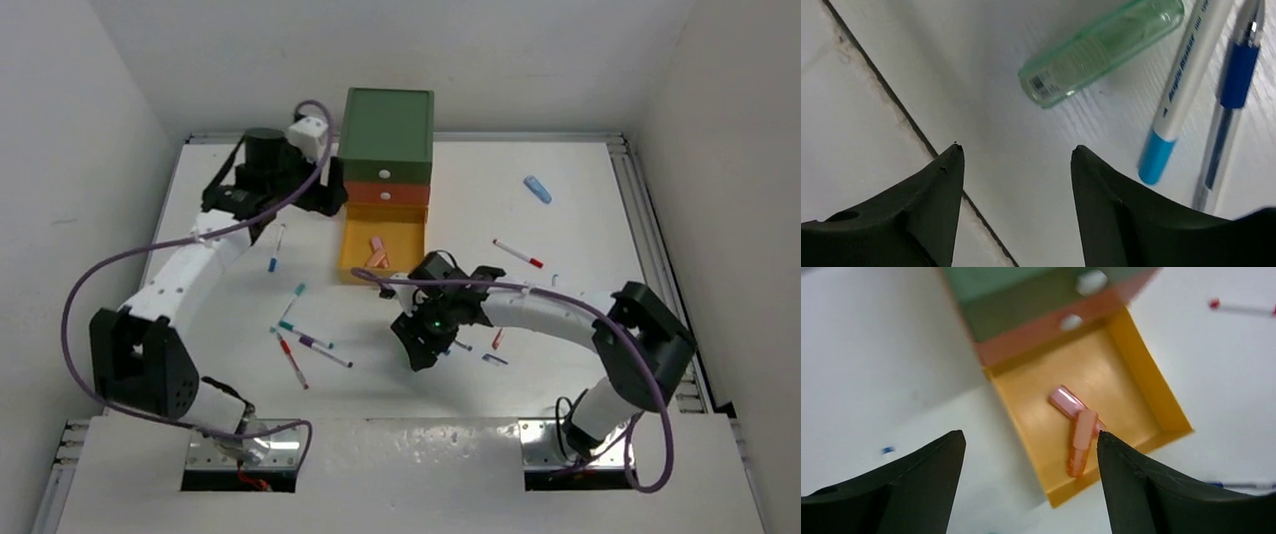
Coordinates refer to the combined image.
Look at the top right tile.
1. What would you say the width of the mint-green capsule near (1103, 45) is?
My estimate is 2.5 centimeters.
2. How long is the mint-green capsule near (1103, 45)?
Probably 8.6 centimeters.
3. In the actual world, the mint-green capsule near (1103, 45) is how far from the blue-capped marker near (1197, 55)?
Best guess: 4.2 centimeters.
